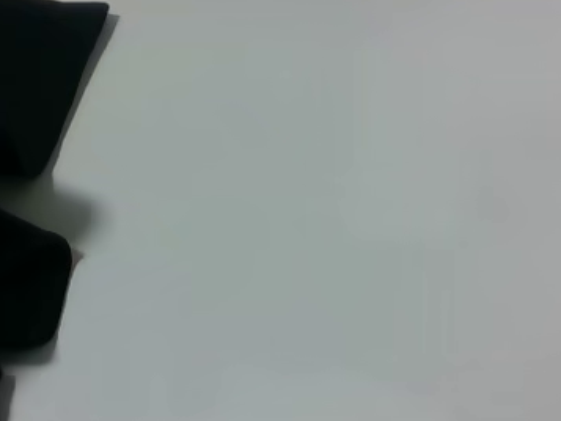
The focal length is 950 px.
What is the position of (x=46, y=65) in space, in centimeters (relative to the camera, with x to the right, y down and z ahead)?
(-12.4, -7.8, 50.3)

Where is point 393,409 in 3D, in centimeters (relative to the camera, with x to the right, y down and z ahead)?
(4.6, 8.2, 39.9)

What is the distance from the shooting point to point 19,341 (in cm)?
40.5

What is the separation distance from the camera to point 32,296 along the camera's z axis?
0.42 meters

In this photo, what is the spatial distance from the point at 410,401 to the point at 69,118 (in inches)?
8.79

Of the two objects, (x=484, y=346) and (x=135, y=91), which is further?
(x=135, y=91)

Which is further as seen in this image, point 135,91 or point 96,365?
point 135,91

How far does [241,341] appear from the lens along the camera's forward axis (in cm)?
41.5

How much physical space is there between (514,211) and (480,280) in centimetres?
4.4

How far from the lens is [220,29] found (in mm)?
532

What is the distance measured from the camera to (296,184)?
1.536 ft

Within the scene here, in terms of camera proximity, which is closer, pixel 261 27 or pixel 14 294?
pixel 14 294

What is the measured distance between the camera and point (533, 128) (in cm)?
49.5

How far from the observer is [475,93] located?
0.51m

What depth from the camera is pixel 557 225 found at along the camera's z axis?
45.8 cm

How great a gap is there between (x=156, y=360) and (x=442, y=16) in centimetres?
26.0

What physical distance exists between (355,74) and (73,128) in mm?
151

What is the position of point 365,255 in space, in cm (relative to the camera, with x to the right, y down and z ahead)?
(3.9, 2.1, 44.5)

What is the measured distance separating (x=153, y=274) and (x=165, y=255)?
0.039 ft

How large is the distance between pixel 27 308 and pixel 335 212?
0.494 ft

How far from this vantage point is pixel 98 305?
0.42 meters
